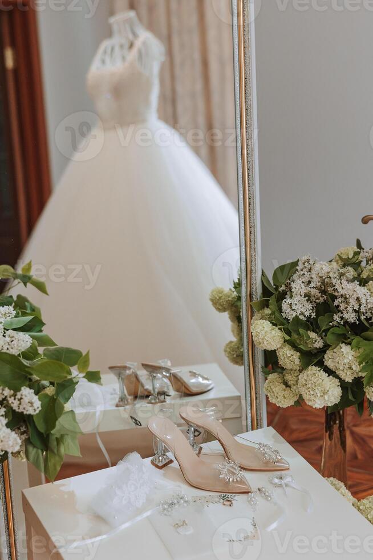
Q: Checking: how far is the flower vase at <335, 447> from my camera right now? Use feet.
A: 5.7 ft
Q: how far apart the nude high heel shoe at <231, 445> and the flower vase at <335, 447>
Use feet.
A: 0.9 ft
Q: How far would I have to move to get from the spot at pixel <340, 134> to the spot at pixel <210, 394> in a straight line? Use feet.
A: 2.2 ft
Q: What depth does the camera see the nude high heel shoe at <231, 445> at? Use feet.
A: 5.2 ft
Q: Where along the depth axis is the spot at pixel <27, 273>, counting from the camera? Use feet.
A: 5.8 ft
Q: Is the spot at pixel <210, 394> less than 2.7 ft from the camera?
A: no
